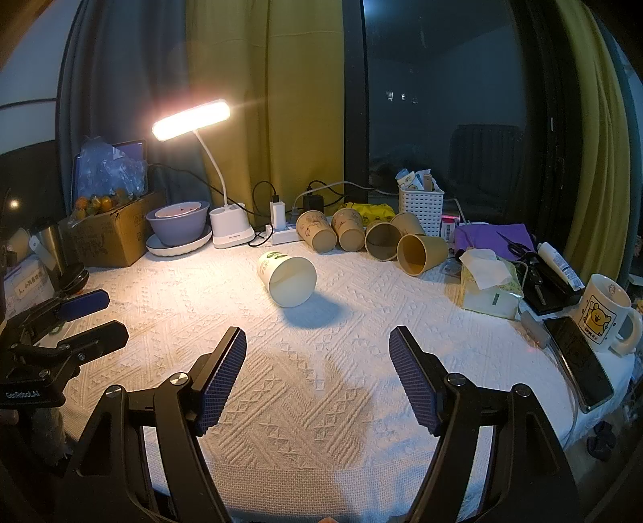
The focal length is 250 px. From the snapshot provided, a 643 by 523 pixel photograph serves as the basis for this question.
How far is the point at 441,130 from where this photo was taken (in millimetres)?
583

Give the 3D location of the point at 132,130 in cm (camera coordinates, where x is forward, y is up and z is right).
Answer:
(46.7, 37.2, -52.0)

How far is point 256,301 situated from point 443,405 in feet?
1.05

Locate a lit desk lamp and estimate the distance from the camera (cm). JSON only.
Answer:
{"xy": [191, 120], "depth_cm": 35.1}

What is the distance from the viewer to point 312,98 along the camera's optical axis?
1.505 feet

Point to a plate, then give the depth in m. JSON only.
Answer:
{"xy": [175, 251], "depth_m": 0.477}

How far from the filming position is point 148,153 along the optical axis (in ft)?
1.69

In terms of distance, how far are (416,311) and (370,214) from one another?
289 mm

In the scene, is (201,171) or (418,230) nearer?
(418,230)

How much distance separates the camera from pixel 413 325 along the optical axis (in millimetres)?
291

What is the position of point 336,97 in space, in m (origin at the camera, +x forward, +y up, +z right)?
(0.459, 0.369, 0.041)

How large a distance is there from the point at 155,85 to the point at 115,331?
0.69m

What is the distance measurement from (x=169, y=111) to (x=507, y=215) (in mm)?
1158

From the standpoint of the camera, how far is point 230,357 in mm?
93

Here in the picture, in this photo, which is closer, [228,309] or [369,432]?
[369,432]

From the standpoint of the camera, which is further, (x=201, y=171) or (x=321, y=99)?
(x=201, y=171)

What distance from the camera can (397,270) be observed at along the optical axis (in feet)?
1.37

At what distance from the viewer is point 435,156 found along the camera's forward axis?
24.20 inches

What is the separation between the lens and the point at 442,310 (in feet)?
1.02
